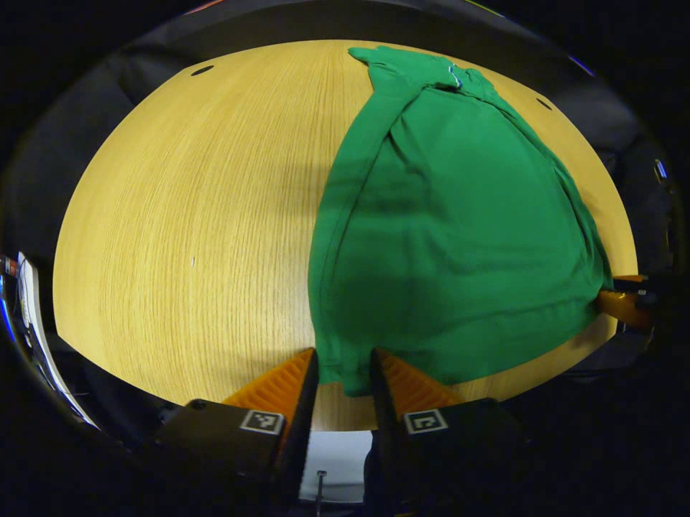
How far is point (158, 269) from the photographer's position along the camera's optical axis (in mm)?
189

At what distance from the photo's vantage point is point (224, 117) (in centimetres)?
26.3

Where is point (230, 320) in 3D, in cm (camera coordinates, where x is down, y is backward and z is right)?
(6.1, -17.8, -10.1)

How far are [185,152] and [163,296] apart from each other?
22.9 cm

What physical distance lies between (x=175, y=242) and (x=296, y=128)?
0.696 ft

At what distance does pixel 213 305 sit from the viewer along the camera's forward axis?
181 millimetres

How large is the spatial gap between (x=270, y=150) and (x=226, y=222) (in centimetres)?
11.2

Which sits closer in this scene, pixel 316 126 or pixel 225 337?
pixel 225 337

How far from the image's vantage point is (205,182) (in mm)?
220

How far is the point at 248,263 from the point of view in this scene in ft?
0.634

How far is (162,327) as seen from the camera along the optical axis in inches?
6.75

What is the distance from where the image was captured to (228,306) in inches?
7.15

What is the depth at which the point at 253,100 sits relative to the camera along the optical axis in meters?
0.277

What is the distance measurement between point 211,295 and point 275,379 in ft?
0.396

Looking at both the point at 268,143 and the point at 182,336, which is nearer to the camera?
the point at 182,336

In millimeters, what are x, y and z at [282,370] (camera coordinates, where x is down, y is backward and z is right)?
(75, -118, -38)
